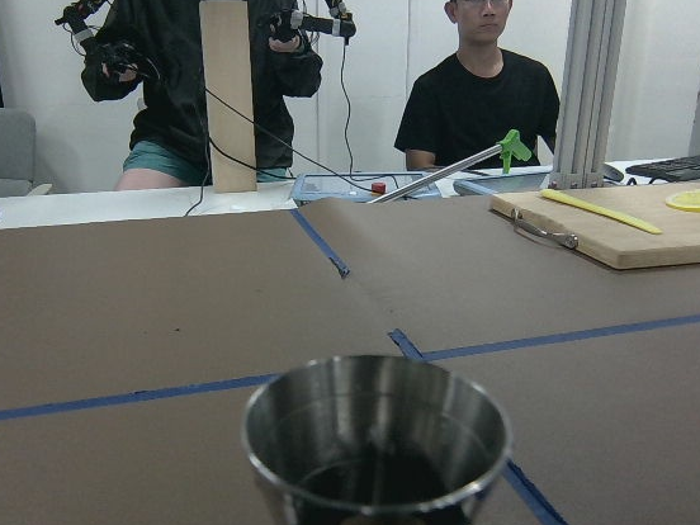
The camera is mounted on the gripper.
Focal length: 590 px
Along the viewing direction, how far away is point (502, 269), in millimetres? about 529 mm
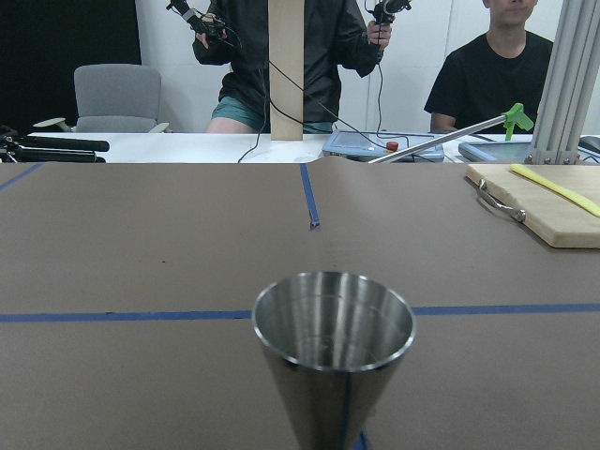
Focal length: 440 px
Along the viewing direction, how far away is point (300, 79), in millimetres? about 1222 mm
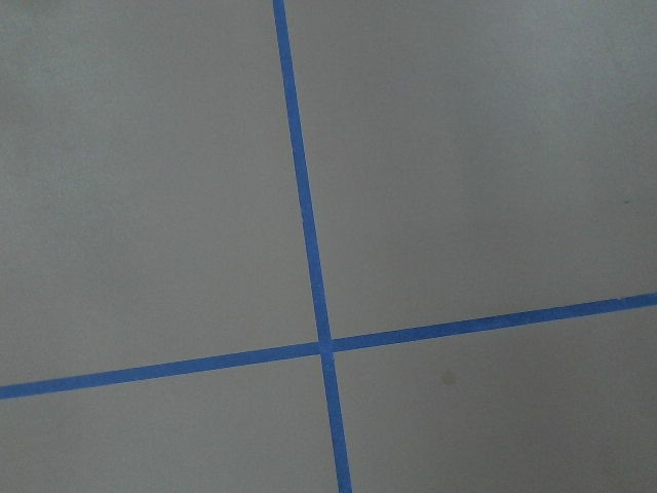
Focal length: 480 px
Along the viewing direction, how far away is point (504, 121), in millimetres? about 401 mm
